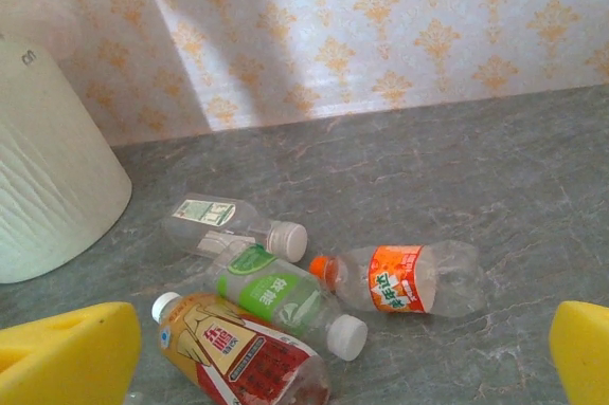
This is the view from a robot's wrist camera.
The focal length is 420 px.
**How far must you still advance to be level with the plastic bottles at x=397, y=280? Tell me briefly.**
About 190 millimeters.

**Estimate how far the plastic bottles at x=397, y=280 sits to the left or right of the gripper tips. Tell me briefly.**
43 millimeters to the right, more or less.

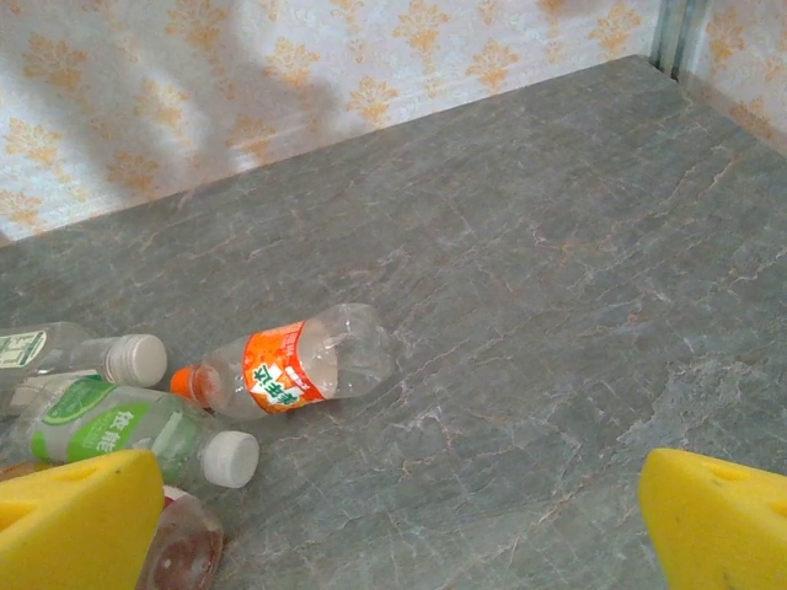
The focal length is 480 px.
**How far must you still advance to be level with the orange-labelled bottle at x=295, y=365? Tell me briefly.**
About 177 millimeters.

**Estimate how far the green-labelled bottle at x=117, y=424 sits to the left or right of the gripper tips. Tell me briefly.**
173 millimeters to the left, more or less.

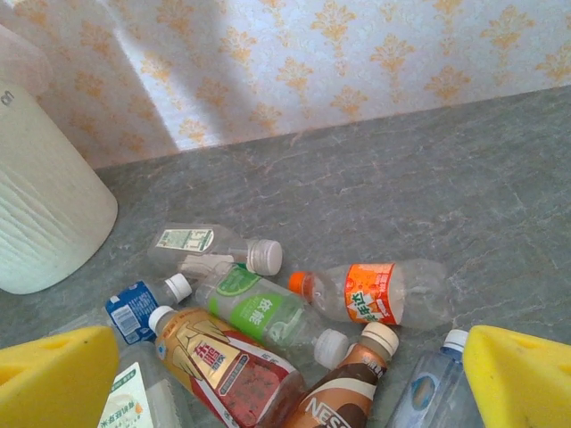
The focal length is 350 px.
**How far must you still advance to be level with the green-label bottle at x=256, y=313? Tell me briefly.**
About 183 millimeters.

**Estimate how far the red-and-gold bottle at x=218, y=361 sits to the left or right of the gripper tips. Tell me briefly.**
61 millimeters to the left, more or less.

